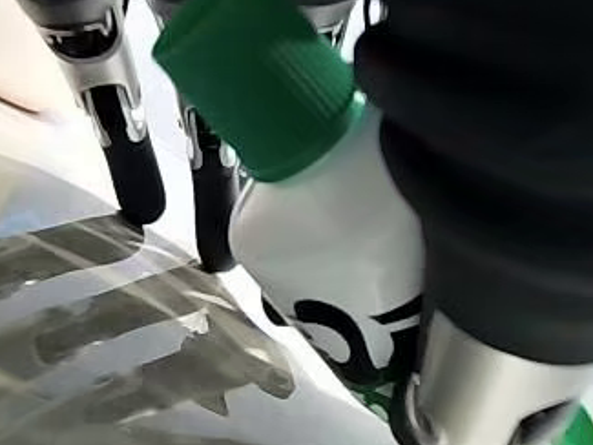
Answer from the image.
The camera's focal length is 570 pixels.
How far is the surface at (263, 48) from me, looking through this camera?
A) 0.044 m
B) 0.111 m
C) 0.070 m
D) 0.177 m
C) 0.070 m
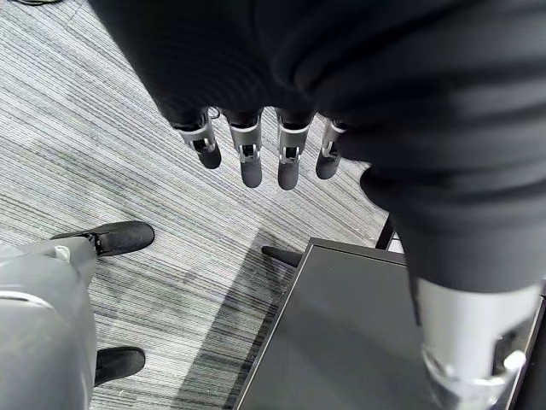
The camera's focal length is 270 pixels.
How far is the surface at (44, 21) from me, looking through this camera?
A) 0.445 m
B) 0.186 m
C) 0.287 m
A) 0.445 m
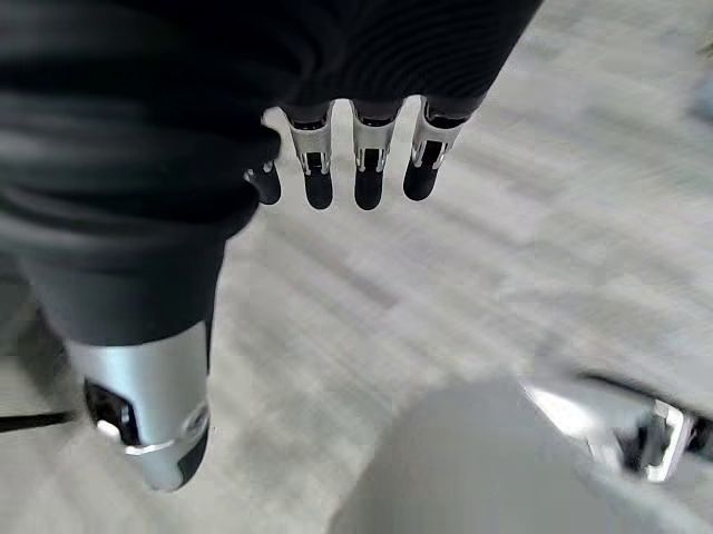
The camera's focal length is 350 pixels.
How far is the surface at (572, 267) from me, looking through this camera?
A) 0.180 m
B) 0.319 m
C) 0.567 m
C) 0.567 m
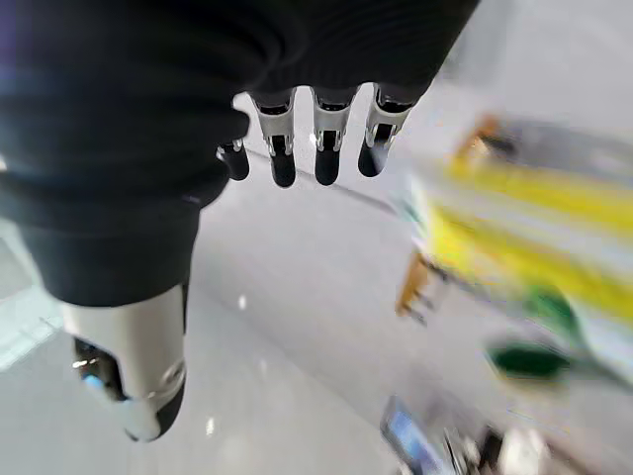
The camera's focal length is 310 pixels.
How far is the surface at (343, 28) from me, looking through this camera?
A) 0.124 m
B) 0.068 m
B) 0.068 m
